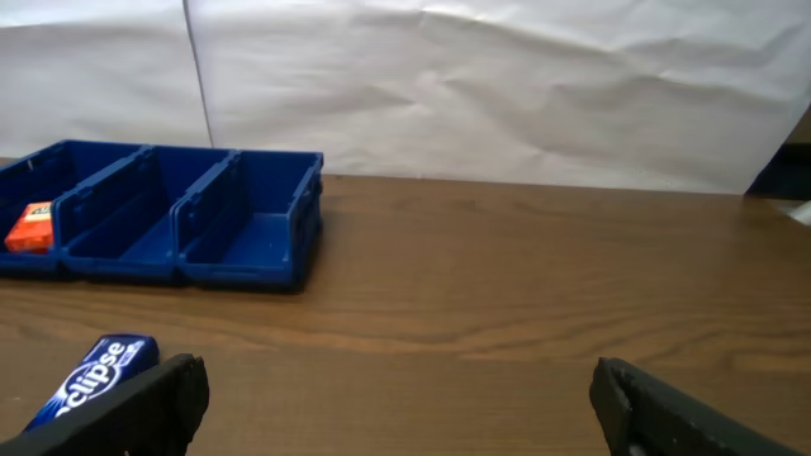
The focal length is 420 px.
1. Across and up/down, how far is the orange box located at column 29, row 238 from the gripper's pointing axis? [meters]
left 0.336; down 0.104
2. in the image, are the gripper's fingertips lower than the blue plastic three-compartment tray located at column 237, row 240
yes
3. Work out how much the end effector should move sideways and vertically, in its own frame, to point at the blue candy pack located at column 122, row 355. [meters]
left 0.193; down 0.132
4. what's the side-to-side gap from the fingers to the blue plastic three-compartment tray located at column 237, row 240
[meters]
left 0.186
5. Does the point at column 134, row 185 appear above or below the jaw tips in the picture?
above
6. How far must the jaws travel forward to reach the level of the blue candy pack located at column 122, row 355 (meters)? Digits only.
0.129
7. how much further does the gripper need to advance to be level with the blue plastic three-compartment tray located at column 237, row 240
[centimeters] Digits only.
31.5
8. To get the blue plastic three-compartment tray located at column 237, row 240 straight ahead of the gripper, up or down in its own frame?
down
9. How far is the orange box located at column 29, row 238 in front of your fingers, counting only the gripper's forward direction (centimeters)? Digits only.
23.9
